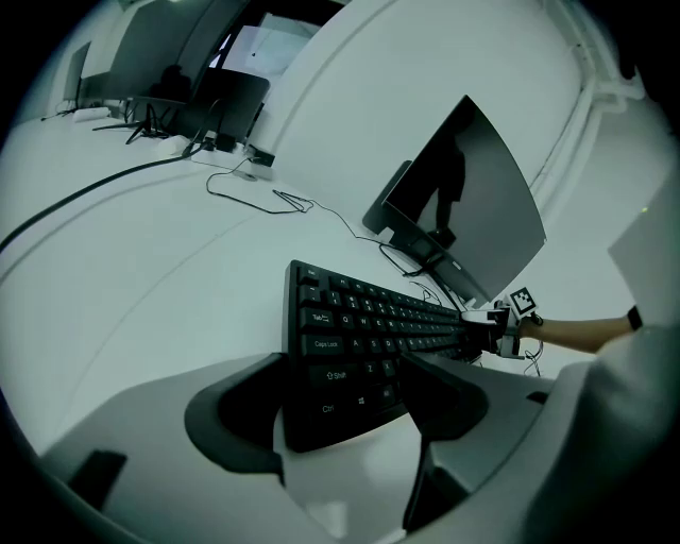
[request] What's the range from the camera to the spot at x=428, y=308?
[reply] Around 19.8 centimetres.
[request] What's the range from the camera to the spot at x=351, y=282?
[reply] Around 14.3 centimetres.
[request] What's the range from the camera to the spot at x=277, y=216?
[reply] Around 26.7 centimetres.
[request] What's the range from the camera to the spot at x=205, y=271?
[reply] Around 11.7 centimetres.
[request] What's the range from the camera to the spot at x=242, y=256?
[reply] Around 15.6 centimetres.
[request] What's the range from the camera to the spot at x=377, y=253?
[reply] Around 42.4 centimetres.
